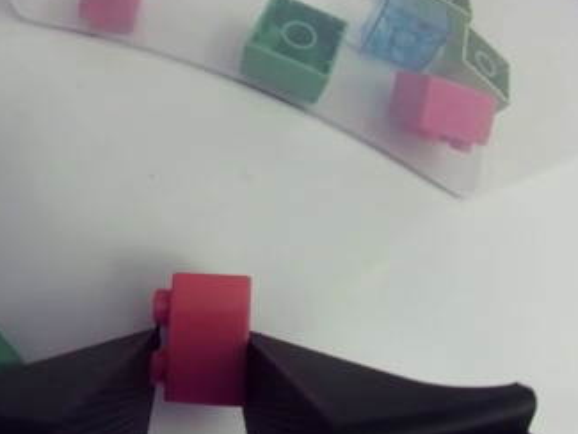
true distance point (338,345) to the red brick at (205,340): 54 millimeters
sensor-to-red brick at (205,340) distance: 92 millimeters
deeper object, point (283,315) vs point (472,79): point (283,315)
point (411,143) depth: 146 millimeters
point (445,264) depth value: 152 millimeters
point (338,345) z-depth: 130 millimeters
